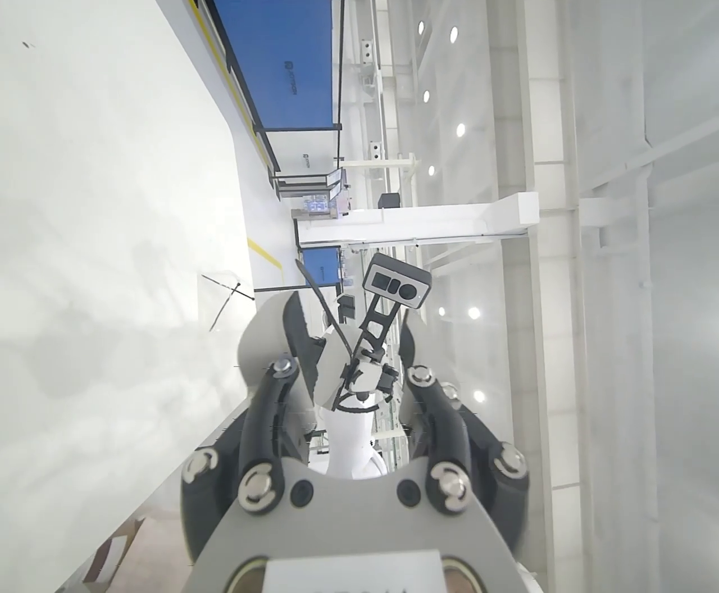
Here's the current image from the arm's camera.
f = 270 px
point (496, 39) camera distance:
3602 mm
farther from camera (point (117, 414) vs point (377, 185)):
point (377, 185)
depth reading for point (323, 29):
1825 mm
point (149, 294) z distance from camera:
270 mm
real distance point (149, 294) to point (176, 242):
92 mm
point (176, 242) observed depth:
327 mm
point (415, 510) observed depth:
62 mm
